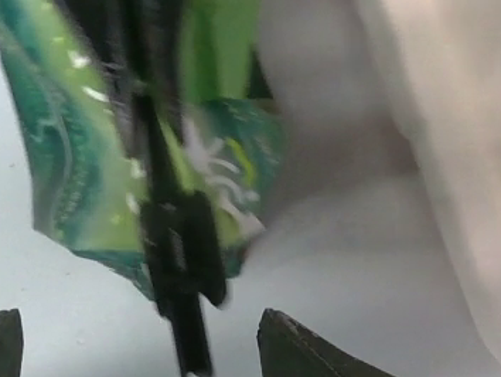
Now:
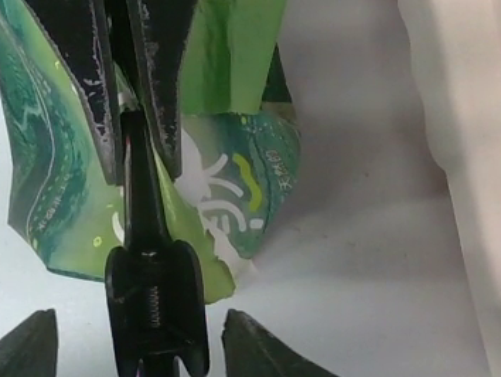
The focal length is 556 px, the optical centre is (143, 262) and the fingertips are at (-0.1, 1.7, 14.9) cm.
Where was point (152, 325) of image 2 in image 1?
[179, 267]
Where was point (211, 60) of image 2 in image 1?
[201, 57]
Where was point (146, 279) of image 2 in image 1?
[169, 228]
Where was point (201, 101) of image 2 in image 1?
[196, 92]
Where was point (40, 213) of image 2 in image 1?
[62, 208]
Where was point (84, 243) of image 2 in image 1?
[104, 223]
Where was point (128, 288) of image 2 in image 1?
[157, 234]
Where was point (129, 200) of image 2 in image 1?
[149, 163]
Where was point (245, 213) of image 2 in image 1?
[242, 187]
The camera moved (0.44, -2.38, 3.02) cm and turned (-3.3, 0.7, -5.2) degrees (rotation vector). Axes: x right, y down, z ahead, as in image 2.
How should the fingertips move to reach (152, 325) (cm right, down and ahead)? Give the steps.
Match in image 1: (179, 267)
Lens distortion: small
With the camera's turn undone = (179, 267) rotated by (3.3, -0.7, 5.2) degrees = (173, 238)
Disparity in y = 238 − 325 = -87 px
Pixels from centre = 238 − 262 = -24 px
Depth = (focal length × move down − pixels from centre × move ahead) ÷ disparity = (556 × (-2.38) − (-24) × 3.02) ÷ (-87) = (-1323.28 − (-72.48)) ÷ (-87) = -1250.8 ÷ (-87) = 14.4 cm
Right of the camera = (x − centre x) × depth ÷ focal length = (152 − 143) × 14.4 ÷ 556 = 0.2 cm
Down from the camera = (y − centre y) × depth ÷ focal length = (325 − 262) × 14.4 ÷ 556 = 1.6 cm
Offset = (right, down, depth) − fingertips = (0.2, 1.6, 14.4) − (-0.1, 1.7, 14.9) = (0.3, -0.1, -0.5) cm
Would the fingertips close on that exact spot? yes
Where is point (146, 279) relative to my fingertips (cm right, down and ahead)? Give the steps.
Match in image 1: (169, 228)
Lens distortion: small
With the camera's turn undone = (169, 228) rotated by (3.3, -0.7, 5.2) degrees = (167, 198)
Disparity in y = 198 − 279 = -81 px
Pixels from centre = 198 − 262 = -64 px
Depth = (focal length × move down − pixels from centre × move ahead) ÷ disparity = (556 × (-2.38) − (-64) × 3.02) ÷ (-81) = (-1323.28 − (-193.28)) ÷ (-81) = -1130 ÷ (-81) = 14.0 cm
Right of the camera = (x − centre x) × depth ÷ focal length = (146 − 143) × 14.0 ÷ 556 = 0.1 cm
Down from the camera = (y − centre y) × depth ÷ focal length = (279 − 262) × 14.0 ÷ 556 = 0.4 cm
Offset = (right, down, depth) − fingertips = (0.1, 0.4, 14.0) − (-0.1, 1.7, 14.9) = (0.2, -1.3, -0.9) cm
Would the fingertips close on that exact spot? maybe
